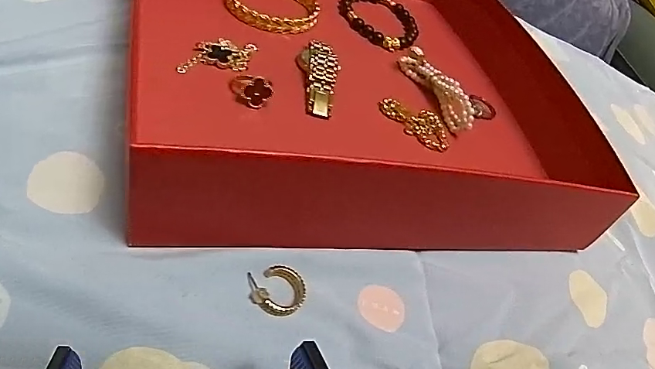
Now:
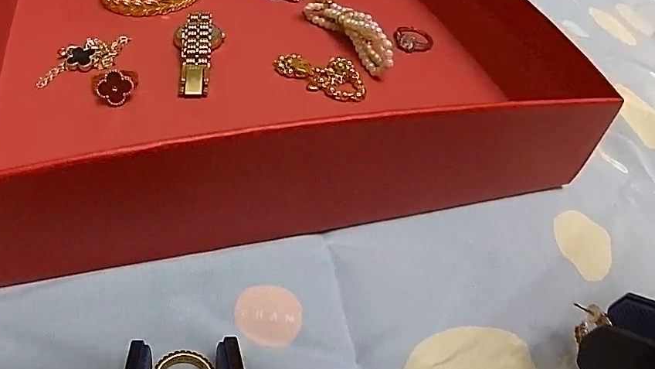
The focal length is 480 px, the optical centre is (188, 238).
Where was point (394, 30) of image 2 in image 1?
[468, 96]
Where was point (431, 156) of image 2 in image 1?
[510, 210]
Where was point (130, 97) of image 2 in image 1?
[266, 103]
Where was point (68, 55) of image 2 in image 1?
[206, 49]
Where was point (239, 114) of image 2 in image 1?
[354, 141]
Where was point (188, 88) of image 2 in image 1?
[315, 108]
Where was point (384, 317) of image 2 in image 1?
[457, 322]
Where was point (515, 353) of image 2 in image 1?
[540, 365]
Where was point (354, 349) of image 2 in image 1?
[438, 342]
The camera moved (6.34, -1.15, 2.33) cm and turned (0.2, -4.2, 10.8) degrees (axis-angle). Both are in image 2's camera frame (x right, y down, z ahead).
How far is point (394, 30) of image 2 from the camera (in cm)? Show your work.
Match in image 1: (468, 96)
Lens distortion: too large to triangulate
Depth by eye ≈ 21.6 cm
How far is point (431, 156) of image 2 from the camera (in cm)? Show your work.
Match in image 1: (510, 210)
Lens distortion: too large to triangulate
Depth by eye ≈ 12.6 cm
